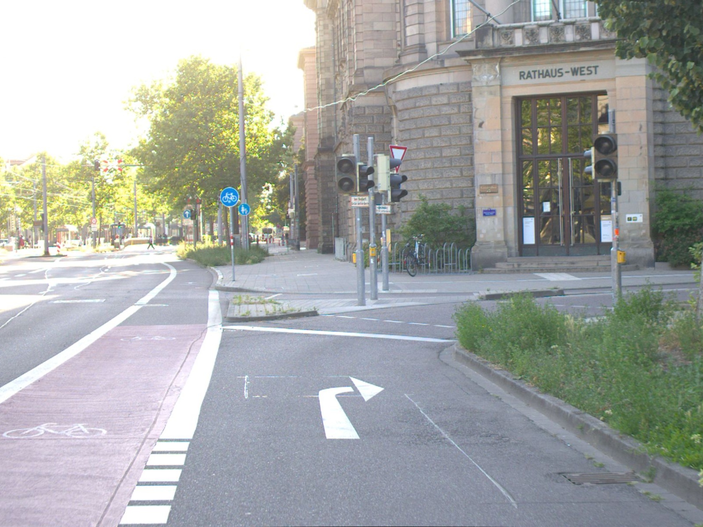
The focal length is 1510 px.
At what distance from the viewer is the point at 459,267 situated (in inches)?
1913

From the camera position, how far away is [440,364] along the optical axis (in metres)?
18.5

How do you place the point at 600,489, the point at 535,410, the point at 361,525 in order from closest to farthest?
1. the point at 361,525
2. the point at 600,489
3. the point at 535,410

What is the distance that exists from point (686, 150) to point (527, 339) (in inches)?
1242

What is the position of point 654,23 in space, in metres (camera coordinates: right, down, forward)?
(3.36, -2.64, 16.60)

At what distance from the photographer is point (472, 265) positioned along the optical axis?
49.1 meters

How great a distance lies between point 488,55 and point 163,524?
40.0 metres

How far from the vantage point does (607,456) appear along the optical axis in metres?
10.9

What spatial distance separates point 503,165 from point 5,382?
3232 cm

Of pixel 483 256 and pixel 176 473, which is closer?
pixel 176 473

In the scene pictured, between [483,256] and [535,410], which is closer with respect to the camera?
[535,410]

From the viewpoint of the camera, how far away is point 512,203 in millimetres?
47190

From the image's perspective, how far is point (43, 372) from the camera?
690 inches

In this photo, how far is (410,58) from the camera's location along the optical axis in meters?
57.2

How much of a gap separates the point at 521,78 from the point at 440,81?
3897 millimetres

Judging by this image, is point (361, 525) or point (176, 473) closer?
point (361, 525)

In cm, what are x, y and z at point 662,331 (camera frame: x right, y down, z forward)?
(337, 73, 1624)

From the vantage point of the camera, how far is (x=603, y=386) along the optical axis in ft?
41.0

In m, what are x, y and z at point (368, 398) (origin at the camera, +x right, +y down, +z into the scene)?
(0.17, 1.31, 14.72)

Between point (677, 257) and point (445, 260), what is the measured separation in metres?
7.58

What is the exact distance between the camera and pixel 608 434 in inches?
434

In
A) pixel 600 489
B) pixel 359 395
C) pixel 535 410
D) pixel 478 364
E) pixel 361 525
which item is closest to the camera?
pixel 361 525

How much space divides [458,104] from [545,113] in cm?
350
